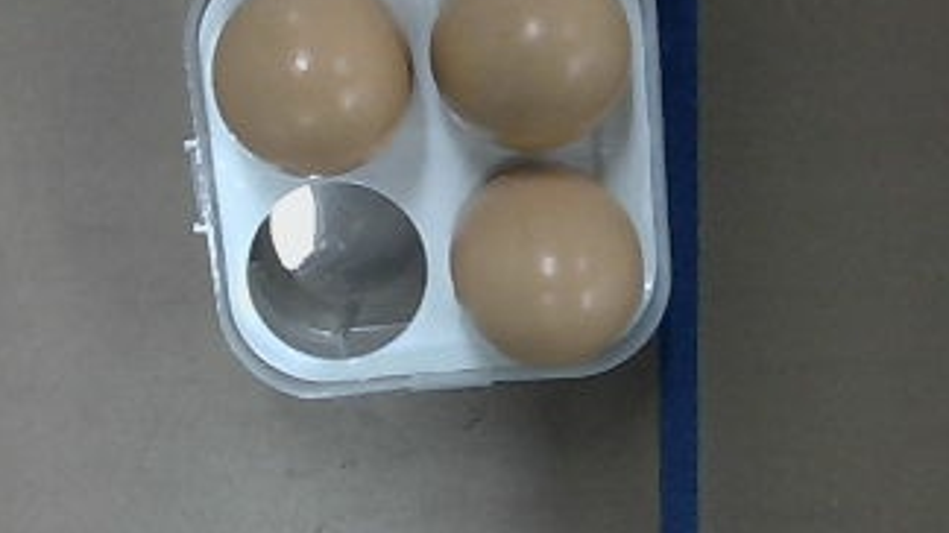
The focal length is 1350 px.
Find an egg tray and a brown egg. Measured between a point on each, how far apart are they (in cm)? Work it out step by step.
Egg tray: pixel (434, 162), depth ≈ 30.0 cm
Brown egg: pixel (311, 74), depth ≈ 26.9 cm
Gap across the image ≈ 3.0 cm
Depth gap = 30.0 − 26.9 = 3.1 cm
Straight-line distance = √(gap across the image² + depth gap²) = √(3.0² + 3.1²) = 4.3 cm
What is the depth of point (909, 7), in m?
0.32
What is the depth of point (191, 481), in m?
0.35
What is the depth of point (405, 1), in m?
0.29
